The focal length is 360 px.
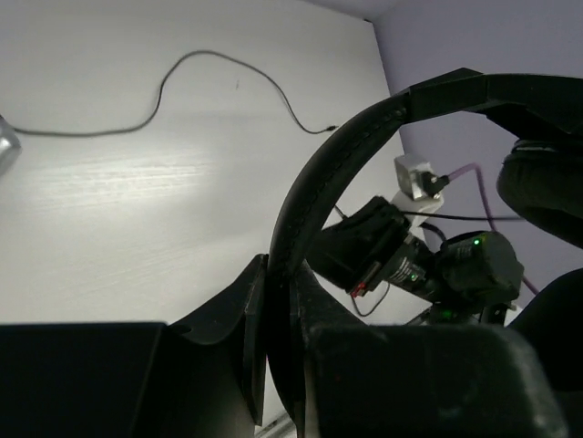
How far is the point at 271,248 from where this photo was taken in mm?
119

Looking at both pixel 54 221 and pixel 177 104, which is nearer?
pixel 54 221

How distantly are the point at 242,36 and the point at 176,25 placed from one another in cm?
11.9

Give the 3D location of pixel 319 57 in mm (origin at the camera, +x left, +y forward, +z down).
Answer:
(-51, 712, -333)

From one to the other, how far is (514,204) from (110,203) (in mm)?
412

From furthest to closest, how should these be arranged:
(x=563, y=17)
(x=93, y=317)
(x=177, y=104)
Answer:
1. (x=563, y=17)
2. (x=177, y=104)
3. (x=93, y=317)

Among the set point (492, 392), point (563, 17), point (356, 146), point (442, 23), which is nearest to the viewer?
point (492, 392)

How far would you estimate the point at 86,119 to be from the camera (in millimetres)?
414

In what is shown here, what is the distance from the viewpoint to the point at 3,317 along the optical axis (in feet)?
1.11

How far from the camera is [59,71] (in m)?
0.40

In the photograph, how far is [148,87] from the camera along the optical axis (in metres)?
0.47

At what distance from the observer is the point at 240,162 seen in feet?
1.80

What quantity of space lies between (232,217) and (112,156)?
0.18 metres

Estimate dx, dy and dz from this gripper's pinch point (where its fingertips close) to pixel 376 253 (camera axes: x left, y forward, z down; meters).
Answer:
(-0.092, 0.225, 0.014)

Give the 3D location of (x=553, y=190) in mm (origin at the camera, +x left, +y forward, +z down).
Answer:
(-88, 120, -12)

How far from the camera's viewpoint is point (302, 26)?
2.278 ft

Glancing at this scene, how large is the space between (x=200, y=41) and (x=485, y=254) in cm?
48.7

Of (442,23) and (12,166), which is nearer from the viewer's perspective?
(12,166)

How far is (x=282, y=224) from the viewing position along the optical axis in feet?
0.38

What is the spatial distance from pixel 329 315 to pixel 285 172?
21.07 inches

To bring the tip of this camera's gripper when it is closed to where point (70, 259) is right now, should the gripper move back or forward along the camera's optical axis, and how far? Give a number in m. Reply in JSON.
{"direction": "forward", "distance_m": 0.234}

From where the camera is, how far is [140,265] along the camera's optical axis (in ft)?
1.41

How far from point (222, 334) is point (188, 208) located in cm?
43.7

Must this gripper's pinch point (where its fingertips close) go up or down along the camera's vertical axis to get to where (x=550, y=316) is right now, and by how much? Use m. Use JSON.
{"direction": "down", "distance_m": 0.026}

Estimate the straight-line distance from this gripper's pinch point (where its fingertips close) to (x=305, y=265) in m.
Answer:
0.03

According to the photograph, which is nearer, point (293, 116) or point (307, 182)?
point (307, 182)

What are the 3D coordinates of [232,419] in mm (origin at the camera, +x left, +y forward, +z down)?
(12, 69, 38)
